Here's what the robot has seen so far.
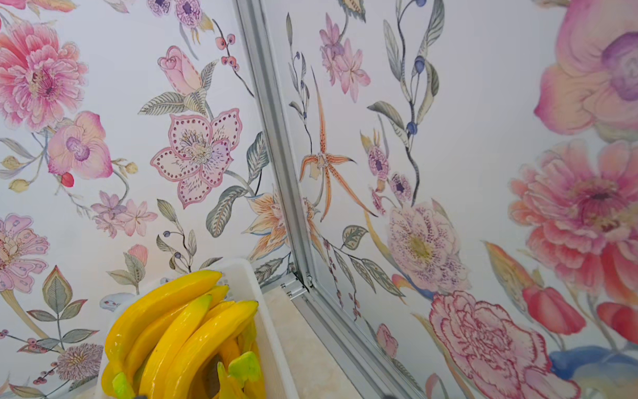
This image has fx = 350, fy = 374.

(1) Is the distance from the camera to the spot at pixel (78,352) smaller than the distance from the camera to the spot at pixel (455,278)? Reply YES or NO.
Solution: NO
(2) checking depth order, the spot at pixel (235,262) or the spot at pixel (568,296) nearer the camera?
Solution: spot at pixel (568,296)
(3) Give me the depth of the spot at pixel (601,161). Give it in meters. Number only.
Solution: 0.241
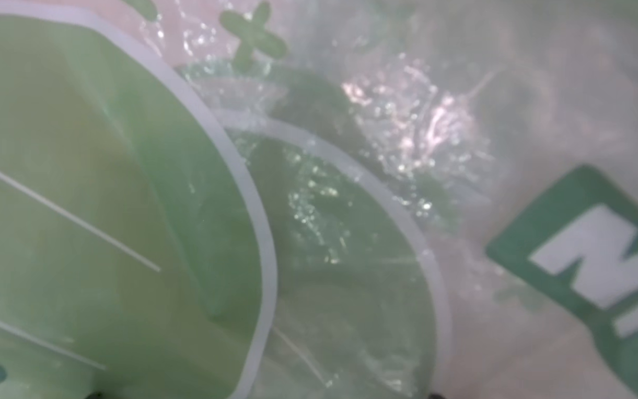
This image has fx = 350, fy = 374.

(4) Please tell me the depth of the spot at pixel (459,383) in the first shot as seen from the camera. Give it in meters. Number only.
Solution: 0.455
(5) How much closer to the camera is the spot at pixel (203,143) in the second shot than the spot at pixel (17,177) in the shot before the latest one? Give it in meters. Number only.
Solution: 0.367
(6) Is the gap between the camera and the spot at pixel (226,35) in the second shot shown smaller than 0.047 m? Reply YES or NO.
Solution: NO
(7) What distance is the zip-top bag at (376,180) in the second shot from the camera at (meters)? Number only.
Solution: 0.094
